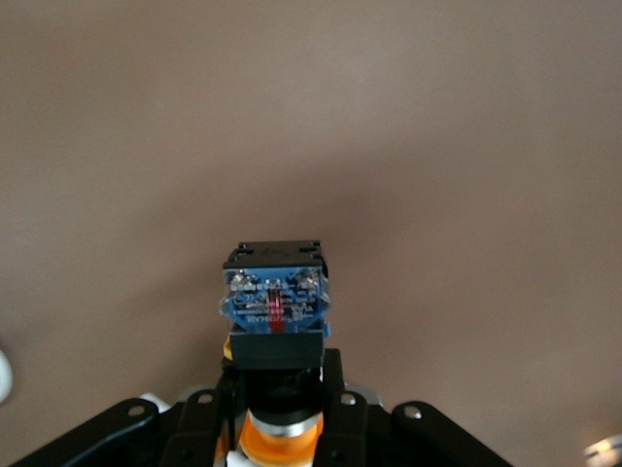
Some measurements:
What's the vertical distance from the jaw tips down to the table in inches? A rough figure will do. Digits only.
13

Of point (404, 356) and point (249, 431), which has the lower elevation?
point (404, 356)

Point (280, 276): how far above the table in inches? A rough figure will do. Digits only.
14

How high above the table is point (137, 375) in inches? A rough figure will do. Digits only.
0

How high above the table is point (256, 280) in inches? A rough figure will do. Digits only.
14

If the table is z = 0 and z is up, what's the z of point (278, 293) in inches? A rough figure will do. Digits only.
14

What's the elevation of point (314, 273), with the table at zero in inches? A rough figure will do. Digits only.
14

